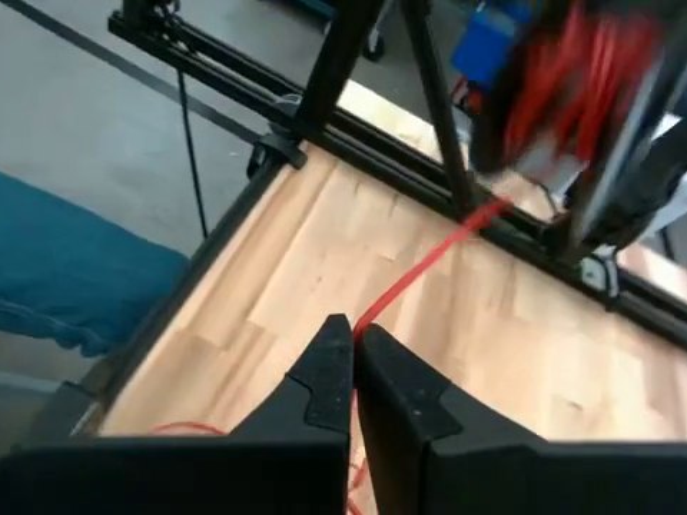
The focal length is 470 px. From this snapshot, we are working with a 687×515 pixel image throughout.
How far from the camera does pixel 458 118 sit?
81.98 inches

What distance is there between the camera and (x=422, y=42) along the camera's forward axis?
18.40 inches

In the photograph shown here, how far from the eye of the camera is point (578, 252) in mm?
593

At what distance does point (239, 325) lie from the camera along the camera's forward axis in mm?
397

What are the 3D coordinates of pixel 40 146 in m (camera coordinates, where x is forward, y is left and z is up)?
(1.296, 0.893, 0.328)

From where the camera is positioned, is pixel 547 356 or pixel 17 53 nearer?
pixel 547 356

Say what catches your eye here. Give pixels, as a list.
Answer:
- red strand (400, 286)

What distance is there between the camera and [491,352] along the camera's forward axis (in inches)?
19.57

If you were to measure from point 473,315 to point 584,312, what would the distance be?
0.584 ft

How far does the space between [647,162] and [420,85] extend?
204.0cm

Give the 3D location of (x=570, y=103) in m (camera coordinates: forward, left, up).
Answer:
(0.122, -0.058, 0.039)

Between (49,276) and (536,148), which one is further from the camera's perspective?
(49,276)

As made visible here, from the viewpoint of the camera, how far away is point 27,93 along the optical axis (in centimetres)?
138.5

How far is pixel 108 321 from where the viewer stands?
48.0cm

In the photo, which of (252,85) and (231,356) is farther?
(252,85)

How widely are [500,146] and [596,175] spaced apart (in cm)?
2.6

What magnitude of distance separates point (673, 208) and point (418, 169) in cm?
142.6

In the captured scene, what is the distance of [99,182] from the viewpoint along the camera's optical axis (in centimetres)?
130.8
